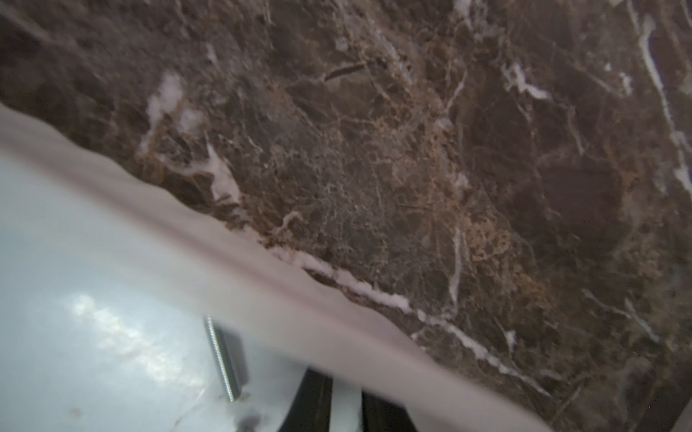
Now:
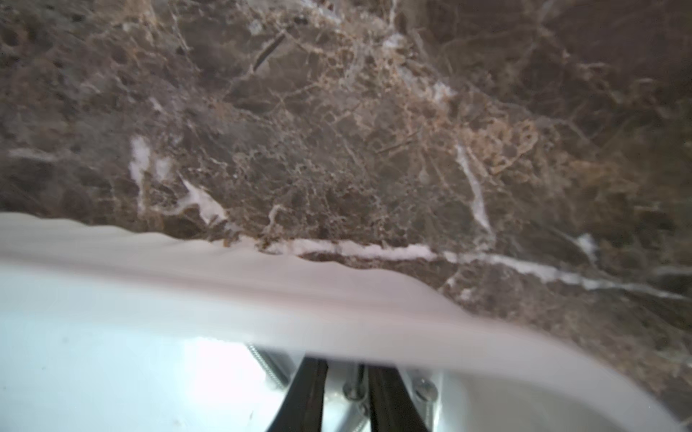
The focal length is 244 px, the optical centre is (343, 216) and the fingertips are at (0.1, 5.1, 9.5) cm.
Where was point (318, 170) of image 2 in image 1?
[345, 197]
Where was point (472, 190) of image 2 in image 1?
[455, 267]
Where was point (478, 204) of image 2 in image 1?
[455, 280]
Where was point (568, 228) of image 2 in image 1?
[504, 322]
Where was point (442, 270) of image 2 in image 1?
[411, 324]
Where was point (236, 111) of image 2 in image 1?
[293, 106]
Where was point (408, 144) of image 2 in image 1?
[424, 209]
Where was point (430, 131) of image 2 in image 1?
[442, 207]
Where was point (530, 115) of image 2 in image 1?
[510, 228]
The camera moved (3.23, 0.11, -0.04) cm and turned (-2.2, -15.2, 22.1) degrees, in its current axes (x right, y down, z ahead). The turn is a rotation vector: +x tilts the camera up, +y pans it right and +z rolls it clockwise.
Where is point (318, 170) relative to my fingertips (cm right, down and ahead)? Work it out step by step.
Match in image 1: (345, 197)
Lens distortion: small
Without the rotation = (345, 197) rotated by (2.2, 15.2, -22.1) degrees = (400, 175)
Disparity in x = 400 − 318 = 82 px
Pixels from centre = 400 − 343 = 57 px
Depth = (focal length × move right − pixels from centre × move ahead) ÷ disparity = (244 × 3.23 − 57 × (-0.04)) ÷ 82 = (788.12 − (-2.28)) ÷ 82 = 790.4 ÷ 82 = 9.6 cm
Right of the camera = (x − centre x) × depth ÷ focal length = (318 − 343) × 9.6 ÷ 244 = -1.0 cm
Down from the camera = (y − centre y) × depth ÷ focal length = (170 − 216) × 9.6 ÷ 244 = -1.8 cm
From the fingertips = (right, down, depth) − fingertips = (-1.0, -1.8, 9.6) − (0.1, 5.1, 9.5) = (-1.1, -6.9, 0.1) cm
Between the fingers? no
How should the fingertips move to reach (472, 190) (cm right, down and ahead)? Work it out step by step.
Match in image 1: (455, 267)
Lens distortion: small
Without the rotation = (455, 267) rotated by (2.2, 15.2, -22.1) degrees = (557, 198)
Disparity in x = 557 − 472 = 85 px
Pixels from centre = 557 − 343 = 214 px
Depth = (focal length × move right − pixels from centre × move ahead) ÷ disparity = (244 × 3.23 − 214 × (-0.04)) ÷ 85 = (788.12 − (-8.56)) ÷ 85 = 796.68 ÷ 85 = 9.4 cm
Right of the camera = (x − centre x) × depth ÷ focal length = (472 − 343) × 9.4 ÷ 244 = 5.0 cm
Down from the camera = (y − centre y) × depth ÷ focal length = (190 − 216) × 9.4 ÷ 244 = -1.0 cm
From the fingertips = (right, down, depth) − fingertips = (5.0, -1.0, 9.4) − (0.1, 5.1, 9.5) = (4.9, -6.1, -0.1) cm
Between the fingers? no
